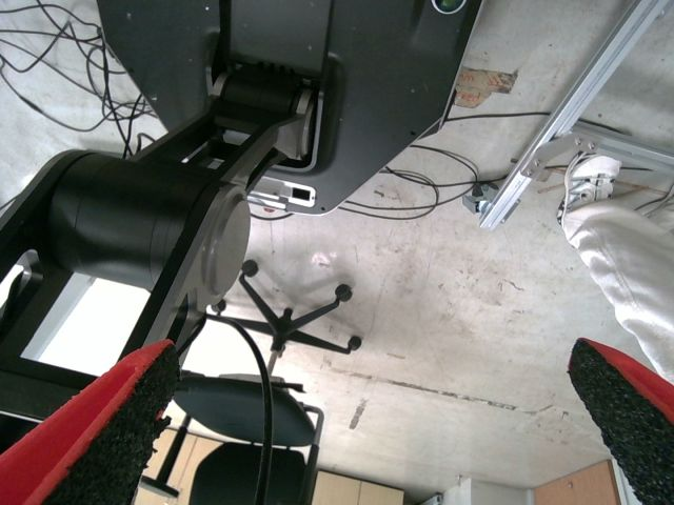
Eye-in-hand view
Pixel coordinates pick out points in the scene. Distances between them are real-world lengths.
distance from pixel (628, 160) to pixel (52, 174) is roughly 1.07 metres
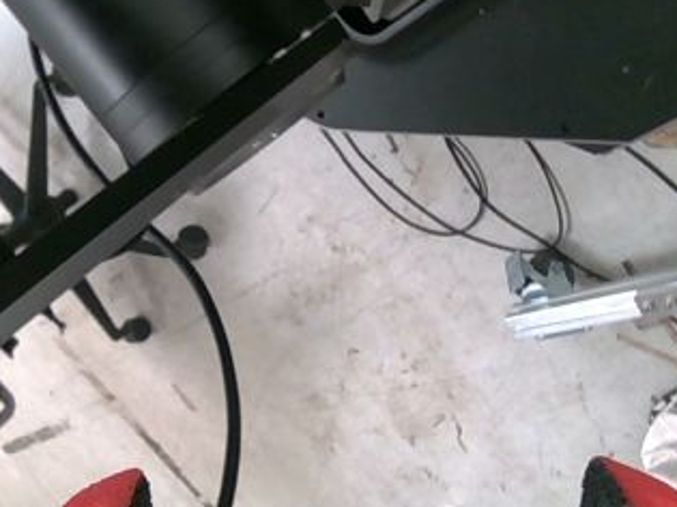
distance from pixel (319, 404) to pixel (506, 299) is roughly 0.61 metres
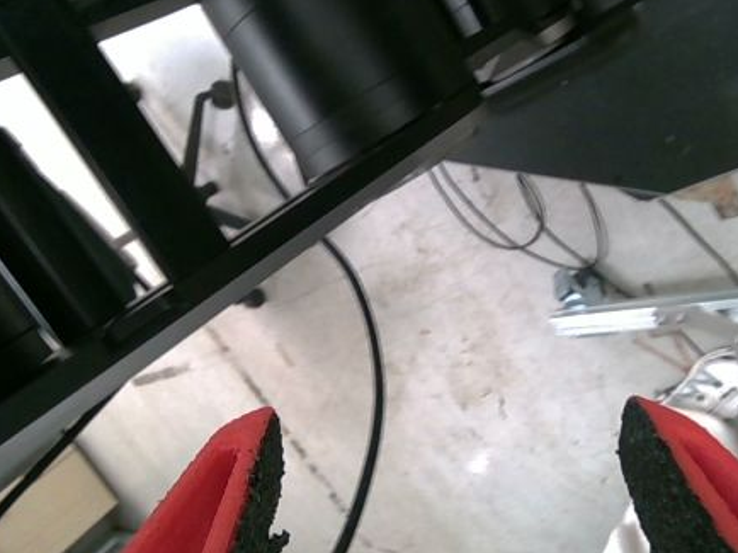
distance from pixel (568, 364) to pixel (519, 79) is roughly 0.82 metres
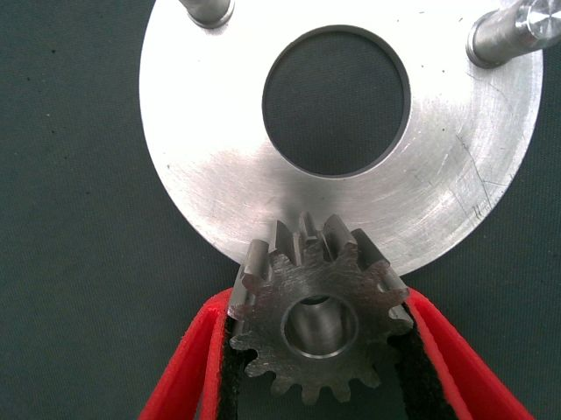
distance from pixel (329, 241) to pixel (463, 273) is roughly 0.08 metres
